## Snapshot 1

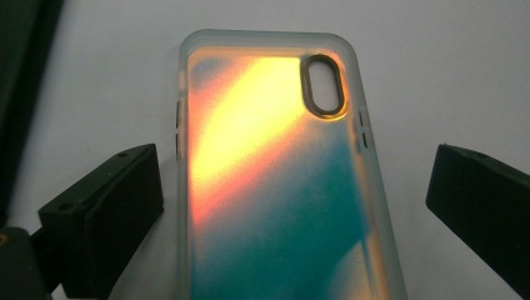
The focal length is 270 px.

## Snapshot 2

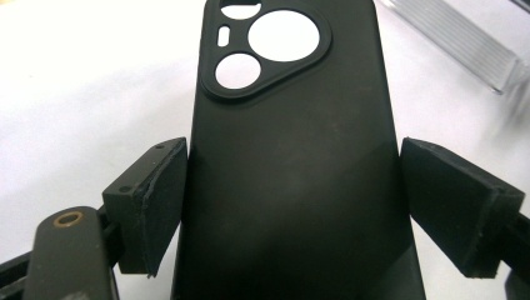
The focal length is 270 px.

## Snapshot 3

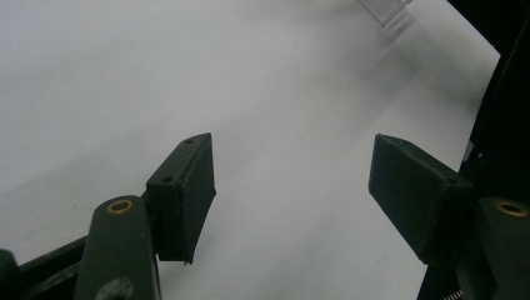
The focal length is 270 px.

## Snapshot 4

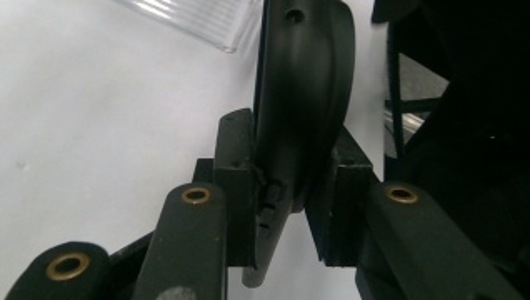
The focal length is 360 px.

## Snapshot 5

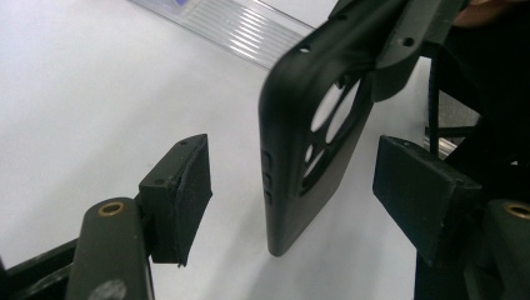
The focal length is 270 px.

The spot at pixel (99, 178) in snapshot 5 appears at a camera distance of twenty-one centimetres.
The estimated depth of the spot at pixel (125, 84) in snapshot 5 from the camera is twenty-six centimetres.
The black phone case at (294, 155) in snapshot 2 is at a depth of nine centimetres.
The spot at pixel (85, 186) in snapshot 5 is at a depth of twenty centimetres.
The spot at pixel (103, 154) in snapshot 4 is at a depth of twenty-three centimetres.
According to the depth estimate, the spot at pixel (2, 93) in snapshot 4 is twenty-two centimetres from the camera.
